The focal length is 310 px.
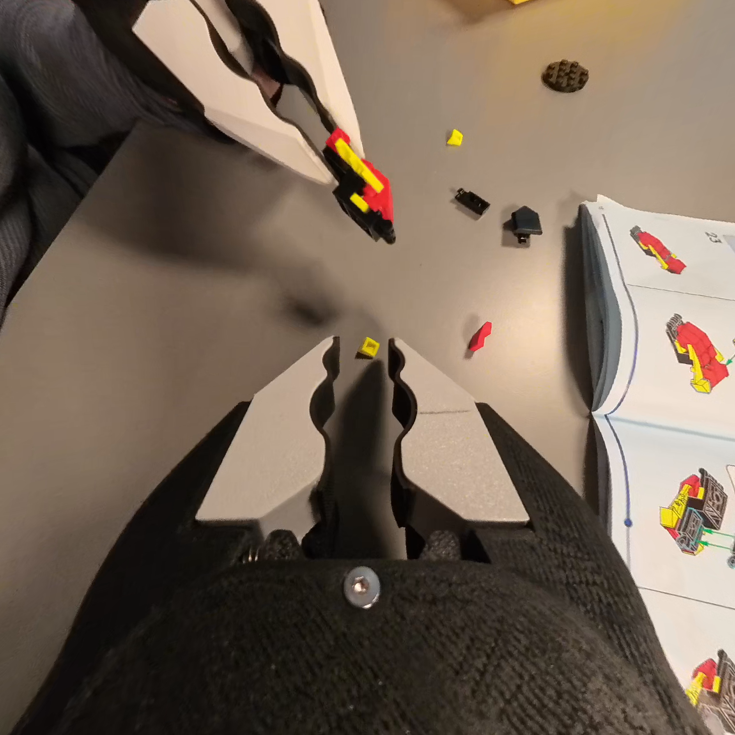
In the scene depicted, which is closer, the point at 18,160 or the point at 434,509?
the point at 434,509

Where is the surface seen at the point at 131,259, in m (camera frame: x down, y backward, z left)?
(-0.063, -0.185, 0.140)

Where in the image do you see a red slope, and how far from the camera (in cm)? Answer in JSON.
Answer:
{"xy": [480, 336], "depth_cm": 15.8}

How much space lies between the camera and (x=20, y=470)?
14.3 centimetres

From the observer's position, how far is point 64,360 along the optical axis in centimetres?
16.2

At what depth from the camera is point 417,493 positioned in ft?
0.23

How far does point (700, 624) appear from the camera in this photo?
0.387 feet

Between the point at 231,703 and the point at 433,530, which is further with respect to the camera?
the point at 433,530

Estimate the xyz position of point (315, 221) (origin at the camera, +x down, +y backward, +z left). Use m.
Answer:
(-0.090, -0.195, 0.032)

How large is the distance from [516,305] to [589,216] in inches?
2.68

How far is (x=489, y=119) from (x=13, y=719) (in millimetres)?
392

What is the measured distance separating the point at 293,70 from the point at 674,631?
0.27 meters

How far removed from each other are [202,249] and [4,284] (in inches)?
4.14

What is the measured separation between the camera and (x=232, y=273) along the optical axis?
18.2 cm

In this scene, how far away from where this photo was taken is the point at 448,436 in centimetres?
8.3

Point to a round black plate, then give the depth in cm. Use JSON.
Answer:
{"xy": [564, 75], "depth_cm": 23.6}

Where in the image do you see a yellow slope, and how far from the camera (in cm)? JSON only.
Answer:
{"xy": [454, 137], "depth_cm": 21.5}

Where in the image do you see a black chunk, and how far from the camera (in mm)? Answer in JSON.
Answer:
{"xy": [526, 223], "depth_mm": 182}

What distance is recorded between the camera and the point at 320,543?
132mm

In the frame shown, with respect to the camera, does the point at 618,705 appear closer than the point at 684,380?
Yes

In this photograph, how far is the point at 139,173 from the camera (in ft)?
0.69
